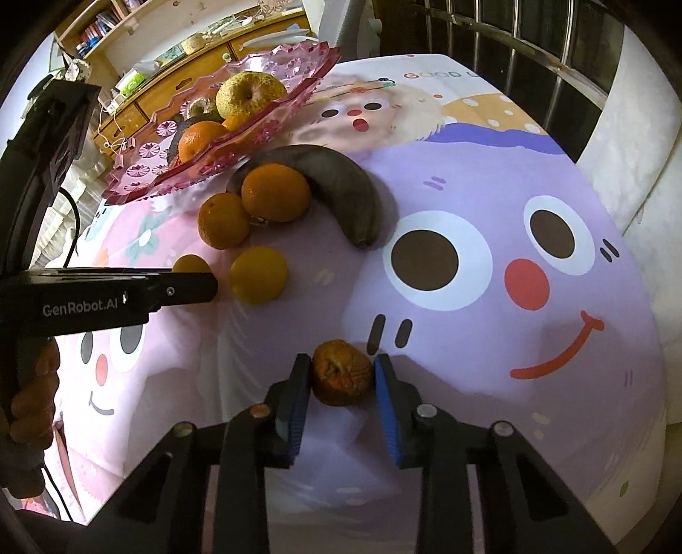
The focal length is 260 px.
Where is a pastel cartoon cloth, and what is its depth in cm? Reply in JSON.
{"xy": [524, 308], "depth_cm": 12.4}
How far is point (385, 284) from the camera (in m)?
0.147
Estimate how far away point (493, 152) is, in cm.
16.9
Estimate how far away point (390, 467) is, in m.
0.111
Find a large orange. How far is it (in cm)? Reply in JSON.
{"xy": [200, 133], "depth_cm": 15.0}
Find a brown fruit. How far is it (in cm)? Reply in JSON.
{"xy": [342, 372], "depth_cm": 10.9}
